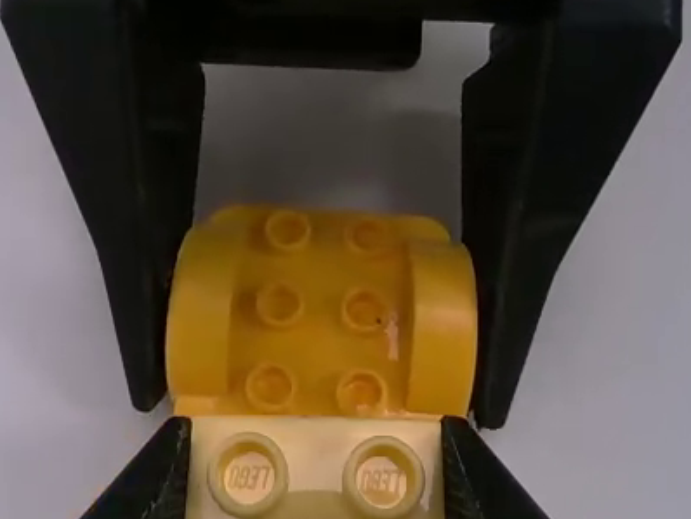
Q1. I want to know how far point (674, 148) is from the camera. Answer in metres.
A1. Point (674, 148) sits about 0.180 metres away.

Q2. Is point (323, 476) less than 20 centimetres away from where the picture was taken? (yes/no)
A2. yes

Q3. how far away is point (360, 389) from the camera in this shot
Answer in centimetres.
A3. Roughly 11.3 centimetres.

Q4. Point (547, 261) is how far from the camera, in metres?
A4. Around 0.117 metres.

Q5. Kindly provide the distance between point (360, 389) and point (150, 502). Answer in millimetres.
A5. Roughly 49 millimetres in a straight line.

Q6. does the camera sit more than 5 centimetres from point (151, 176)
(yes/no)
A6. yes

